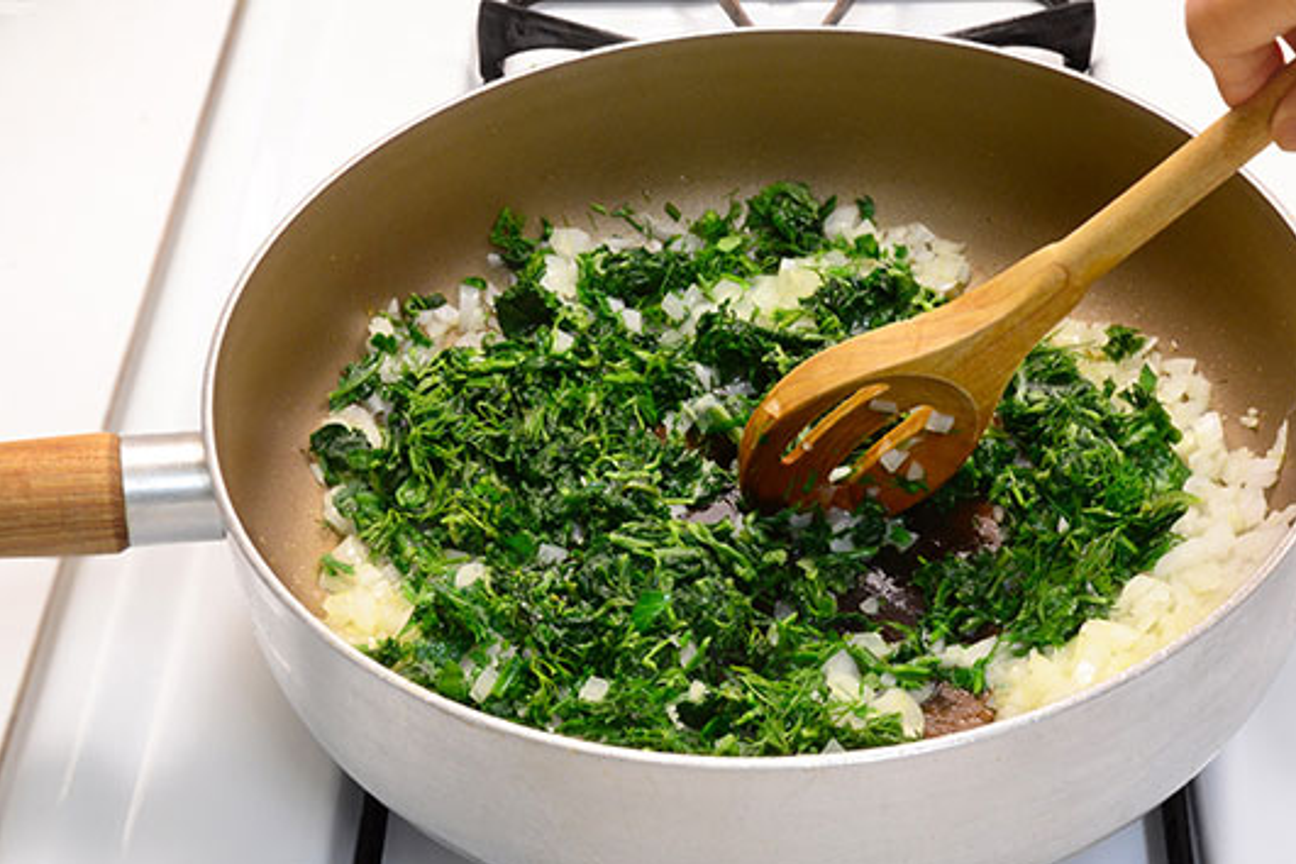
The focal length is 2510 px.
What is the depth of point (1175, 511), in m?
0.664
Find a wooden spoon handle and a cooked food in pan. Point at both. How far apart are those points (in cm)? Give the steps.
Wooden spoon handle: at (1199, 164), depth: about 58.4 cm
Cooked food in pan: at (706, 594), depth: about 64.6 cm
Offset in the image plane: about 15.4 cm
Depth offset = 64.6 - 58.4 = 6.2 cm
Total distance = sqrt(offset in the image plane^2 + depth offset^2) = sqrt(15.4^2 + 6.2^2) = 16.6 cm
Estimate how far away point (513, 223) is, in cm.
74.8
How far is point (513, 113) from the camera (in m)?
0.722
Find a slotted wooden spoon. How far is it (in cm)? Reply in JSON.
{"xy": [979, 338], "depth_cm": 63.0}
